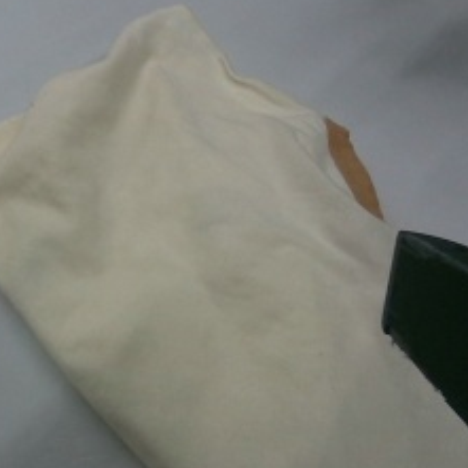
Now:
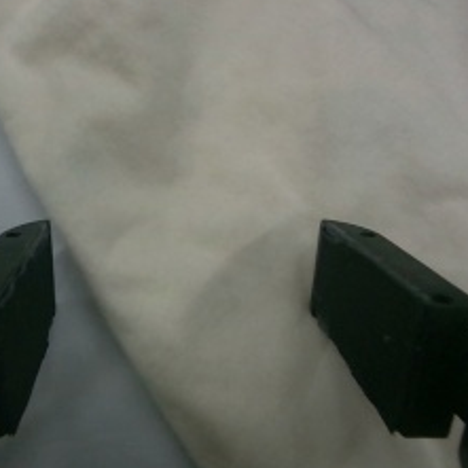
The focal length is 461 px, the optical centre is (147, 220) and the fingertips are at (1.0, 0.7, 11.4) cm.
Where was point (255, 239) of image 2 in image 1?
[163, 298]
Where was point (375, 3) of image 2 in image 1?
[217, 132]
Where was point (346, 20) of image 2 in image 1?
[199, 146]
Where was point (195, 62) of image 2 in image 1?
[105, 189]
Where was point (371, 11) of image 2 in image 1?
[217, 137]
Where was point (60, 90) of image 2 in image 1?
[14, 221]
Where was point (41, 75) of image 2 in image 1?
out of view
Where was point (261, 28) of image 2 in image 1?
[147, 157]
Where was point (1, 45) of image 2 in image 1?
out of view
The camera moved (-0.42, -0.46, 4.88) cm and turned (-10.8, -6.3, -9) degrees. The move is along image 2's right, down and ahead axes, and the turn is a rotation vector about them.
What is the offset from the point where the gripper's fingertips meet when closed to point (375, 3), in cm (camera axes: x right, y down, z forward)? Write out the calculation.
Same point in image 1: (217, 132)
Lens distortion: small
Without the rotation = (217, 132) rotated by (10.8, 6.3, 9) degrees = (297, 52)
Parallax in x = 297 - 375 = -78 px
Pixels from centre = 297 - 147 = 150 px
Depth = (focal length * move right - pixels from centre * move ahead) / parallax = (461 * (-0.42) - 150 * 4.88) / (-78) = (-193.62 - 732) / (-78) = -925.62 / (-78) = 11.9 cm
Right of the camera ~ 6.0 cm
Down from the camera ~ -5.7 cm
From the fingertips = (right, down, depth) - fingertips = (6.0, -5.7, 11.9) - (1.0, 0.7, 11.4) = (5.0, -6.4, 0.5) cm
Is that point where the fingertips would close? no
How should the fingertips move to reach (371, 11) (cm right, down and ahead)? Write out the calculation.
Same point in image 1: (217, 137)
Lens distortion: small
Without the rotation = (217, 137) rotated by (10.8, 6.3, 9) degrees = (295, 57)
Parallax in x = 295 - 371 = -76 px
Pixels from centre = 295 - 147 = 148 px
Depth = (focal length * move right - pixels from centre * move ahead) / parallax = (461 * (-0.42) - 148 * 4.88) / (-76) = (-193.62 - 722.24) / (-76) = -915.86 / (-76) = 12.1 cm
Right of the camera ~ 6.0 cm
Down from the camera ~ -5.6 cm
From the fingertips = (right, down, depth) - fingertips = (6.0, -5.6, 12.1) - (1.0, 0.7, 11.4) = (5.0, -6.3, 0.7) cm
Is that point where the fingertips would close? no
